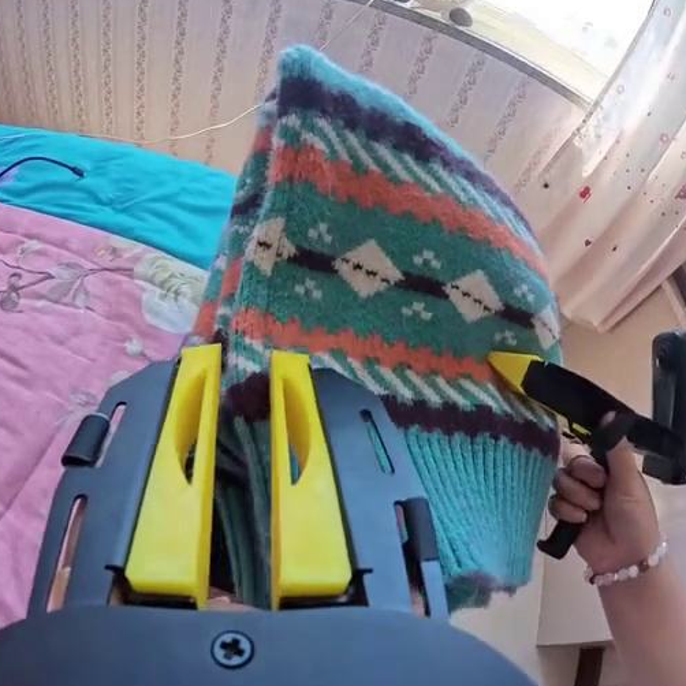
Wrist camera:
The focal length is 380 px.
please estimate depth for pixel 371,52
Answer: 85.6 centimeters
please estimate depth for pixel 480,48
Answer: 80.4 centimeters
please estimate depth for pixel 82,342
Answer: 35.6 centimeters
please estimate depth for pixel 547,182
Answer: 99.0 centimeters
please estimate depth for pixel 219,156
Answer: 114.0 centimeters
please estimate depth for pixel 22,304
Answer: 34.7 centimeters
